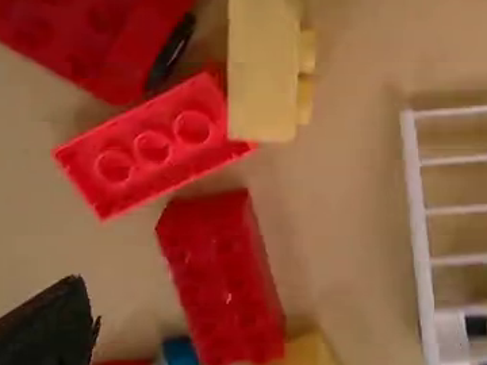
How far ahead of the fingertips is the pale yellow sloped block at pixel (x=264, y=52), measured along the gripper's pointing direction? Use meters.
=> approx. 0.071m
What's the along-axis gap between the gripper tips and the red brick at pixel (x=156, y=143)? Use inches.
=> approx. 3.4in
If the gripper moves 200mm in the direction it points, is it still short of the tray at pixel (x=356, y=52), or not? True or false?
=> false
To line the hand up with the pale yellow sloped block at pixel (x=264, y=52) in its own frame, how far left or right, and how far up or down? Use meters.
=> left by 0.010m, up by 0.022m
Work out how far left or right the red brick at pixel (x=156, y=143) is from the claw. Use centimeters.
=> left by 4.9cm
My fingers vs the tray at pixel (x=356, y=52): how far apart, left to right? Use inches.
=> right by 0.7in
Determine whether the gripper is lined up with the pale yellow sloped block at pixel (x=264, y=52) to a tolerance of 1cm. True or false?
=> false
